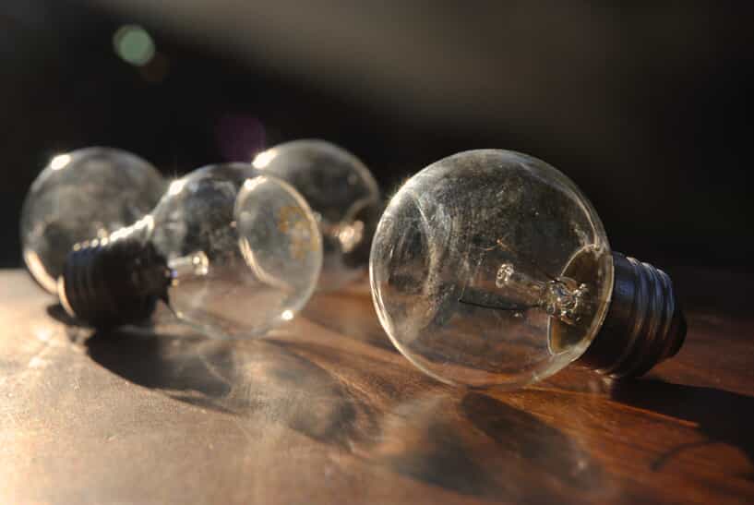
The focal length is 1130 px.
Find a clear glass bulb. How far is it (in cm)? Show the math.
Position in the image: (204, 258)
Endpoints: (60, 289), (318, 232)
Size in pixels = √((318 - 60)² + (289 - 232)²) = 264 px
Physical size ≈ 7.1 cm
Distance from the camera = focal length · physical size / size in pixels = 1130 · 7.1 / 264 = 30.4 cm
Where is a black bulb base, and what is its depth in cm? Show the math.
Position in the image: (637, 322)
Endpoints: (619, 378), (653, 267)
Size in pixels = √((653 - 619)² + (378 - 267)²) = 116 px
Physical size ≈ 2.5 cm
Distance from the camera = focal length · physical size / size in pixels = 1130 · 2.5 / 116 = 24.4 cm
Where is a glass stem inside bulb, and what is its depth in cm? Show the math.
Position in the image: (545, 294)
Endpoints: (496, 276), (588, 308)
Size in pixels = √((588 - 496)² + (308 - 276)²) = 97 px
Physical size ≈ 2.1 cm
Distance from the camera = focal length · physical size / size in pixels = 1130 · 2.1 / 97 = 24.5 cm
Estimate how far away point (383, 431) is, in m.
0.237
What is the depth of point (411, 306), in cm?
24.2
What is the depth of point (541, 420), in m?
0.241
